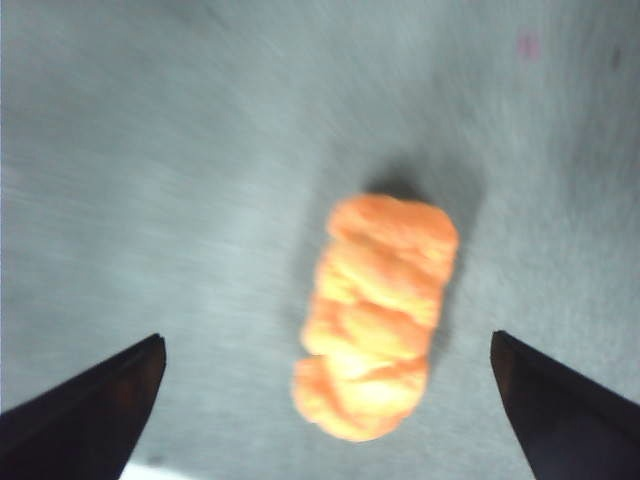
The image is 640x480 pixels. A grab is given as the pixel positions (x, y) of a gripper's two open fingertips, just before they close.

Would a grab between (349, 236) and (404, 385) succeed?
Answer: No

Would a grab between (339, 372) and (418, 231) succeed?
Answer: No

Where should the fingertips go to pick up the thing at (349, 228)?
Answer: [[303, 290], [456, 332]]

